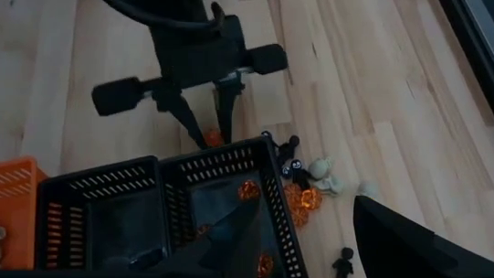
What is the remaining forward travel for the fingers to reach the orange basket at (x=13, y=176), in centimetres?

Close to 17.2 cm.

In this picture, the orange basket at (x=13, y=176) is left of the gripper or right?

Left, judging by the image.

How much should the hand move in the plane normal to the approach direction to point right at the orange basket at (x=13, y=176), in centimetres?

Shift 27.5 cm to the left and 6.4 cm down.

